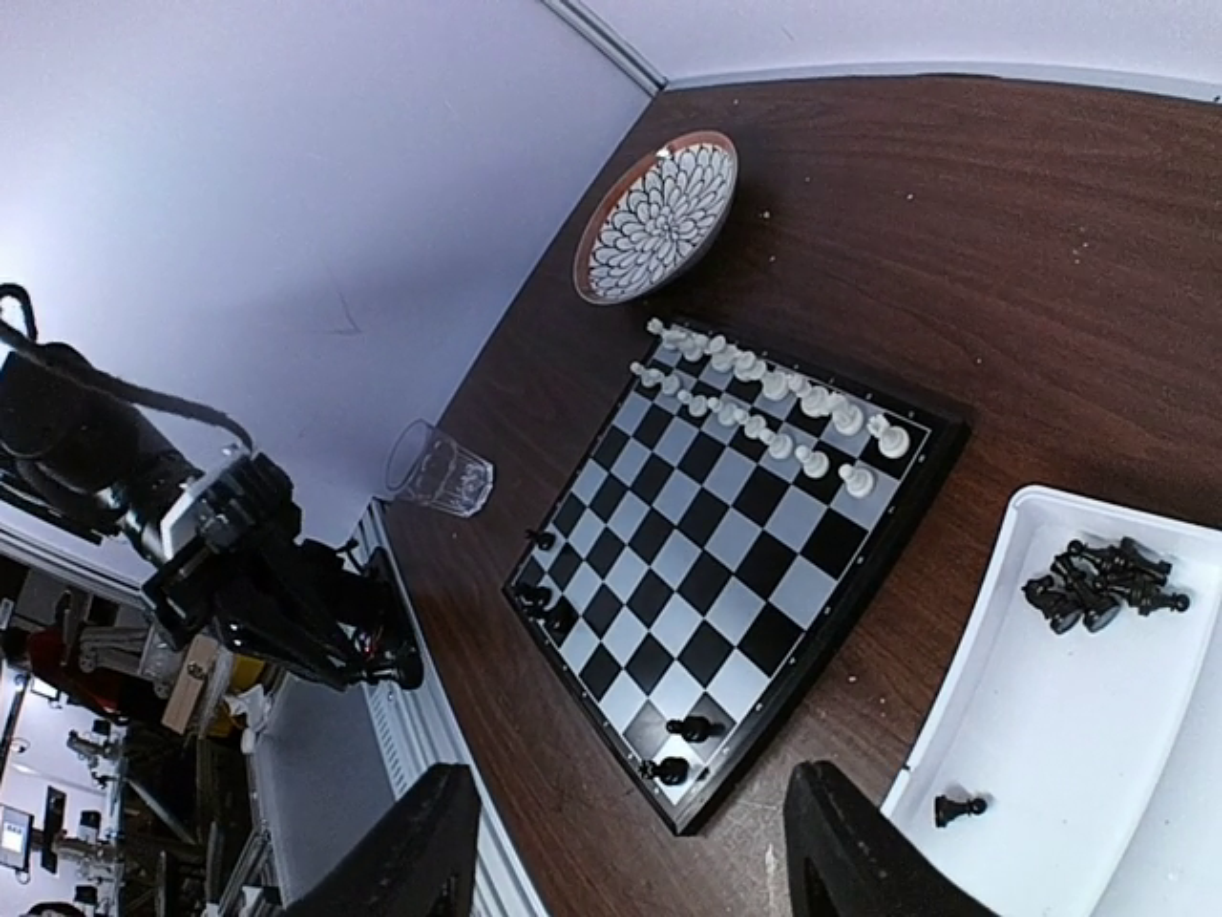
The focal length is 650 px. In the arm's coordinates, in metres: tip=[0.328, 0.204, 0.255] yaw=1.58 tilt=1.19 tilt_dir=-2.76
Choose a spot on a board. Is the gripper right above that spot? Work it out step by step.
Board: at (711, 572)
Going straight down, the gripper lands at: (987, 796)
Gap right in the picture ≈ -0.135 m
Gap up in the picture ≈ 0.161 m
Picture right, in the arm's axes = (cos(yaw), sin(yaw)) = (cos(1.58), sin(1.58)) = (-0.009, 1.000)
Picture up, in the arm's axes = (-sin(yaw), cos(yaw)) = (-1.000, -0.009)
Move = gap right × picture right + gap up × picture up = -0.135 × (-0.009, 1.000) + 0.161 × (-1.000, -0.009) = (-0.160, -0.136) m
Goal = tip + move = (0.328, 0.204) + (-0.160, -0.136) = (0.168, 0.068) m
Distance to move = √((-0.160)² + (-0.136)²) = 0.210 m
Lined up (within 0.02 m)? 0.210 ≥ 0.02, so no
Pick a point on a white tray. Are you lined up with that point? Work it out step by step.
White tray: at (1045, 725)
Going straight down, the gripper lands at: (987, 796)
Gap right in the picture ≈ 0.033 m
Gap up in the picture ≈ 0.025 m
Picture right, in the arm's axes = (cos(yaw), sin(yaw)) = (cos(1.58), sin(1.58)) = (-0.009, 1.000)
Picture up, in the arm's axes = (-sin(yaw), cos(yaw)) = (-1.000, -0.009)
Move = gap right × picture right + gap up × picture up = 0.033 × (-0.009, 1.000) + 0.025 × (-1.000, -0.009) = (-0.025, 0.033) m
Goal = tip + move = (0.328, 0.204) + (-0.025, 0.033) = (0.303, 0.237) m
Distance to move = √((-0.025)² + 0.033²) = 0.041 m
Lined up (within 0.02 m)? 0.041 ≥ 0.02, so no
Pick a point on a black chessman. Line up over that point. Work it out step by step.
Black chessman: at (948, 810)
Going straight down, the gripper lands at: (987, 796)
Gap right in the picture ≈ -0.018 m
Gap up in the picture ≈ -0.003 m
Picture right, in the arm's axes = (cos(yaw), sin(yaw)) = (cos(1.58), sin(1.58)) = (-0.009, 1.000)
Picture up, in the arm's axes = (-sin(yaw), cos(yaw)) = (-1.000, -0.009)
Move = gap right × picture right + gap up × picture up = -0.018 × (-0.009, 1.000) + (-0.003) × (-1.000, -0.009) = (0.003, -0.018) m
Goal = tip + move = (0.328, 0.204) + (0.003, -0.018) = (0.331, 0.186) m
Distance to move = √(0.003² + (-0.018)²) = 0.018 m
Lined up before moving (within 0.02 m)? 0.018 < 0.02, so yes
